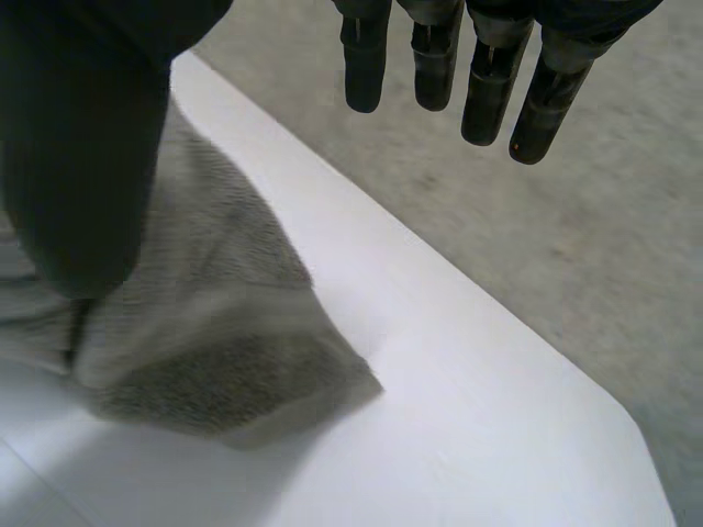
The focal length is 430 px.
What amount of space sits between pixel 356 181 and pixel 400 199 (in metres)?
0.074

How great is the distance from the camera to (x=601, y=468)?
0.444 m

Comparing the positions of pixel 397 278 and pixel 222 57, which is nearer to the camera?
pixel 397 278

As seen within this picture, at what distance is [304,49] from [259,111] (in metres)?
0.115

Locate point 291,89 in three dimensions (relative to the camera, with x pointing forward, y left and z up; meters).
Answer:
(0.665, 0.086, 0.263)

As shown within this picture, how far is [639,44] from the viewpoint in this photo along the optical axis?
493 millimetres

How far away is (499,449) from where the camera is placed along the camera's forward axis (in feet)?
1.200

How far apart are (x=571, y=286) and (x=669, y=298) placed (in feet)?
0.380

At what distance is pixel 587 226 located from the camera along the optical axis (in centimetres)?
56.9

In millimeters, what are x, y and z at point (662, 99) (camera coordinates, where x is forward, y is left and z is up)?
(500, -368, 188)

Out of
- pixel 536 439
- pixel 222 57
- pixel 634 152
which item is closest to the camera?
pixel 536 439

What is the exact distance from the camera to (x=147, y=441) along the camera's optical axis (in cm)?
21.1

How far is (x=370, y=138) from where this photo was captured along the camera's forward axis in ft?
2.107

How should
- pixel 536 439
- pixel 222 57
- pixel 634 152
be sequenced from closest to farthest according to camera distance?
pixel 536 439
pixel 634 152
pixel 222 57

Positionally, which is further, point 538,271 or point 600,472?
point 538,271

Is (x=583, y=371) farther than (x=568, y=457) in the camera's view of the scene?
Yes

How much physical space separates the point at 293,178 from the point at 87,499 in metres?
0.447

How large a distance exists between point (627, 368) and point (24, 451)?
2.237ft

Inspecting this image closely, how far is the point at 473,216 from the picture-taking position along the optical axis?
62.0cm

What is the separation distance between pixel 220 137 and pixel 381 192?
0.810 ft

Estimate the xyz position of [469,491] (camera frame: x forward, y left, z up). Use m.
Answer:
(0.307, -0.087, -0.166)

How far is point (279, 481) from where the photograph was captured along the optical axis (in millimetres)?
235

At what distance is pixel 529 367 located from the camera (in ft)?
1.744
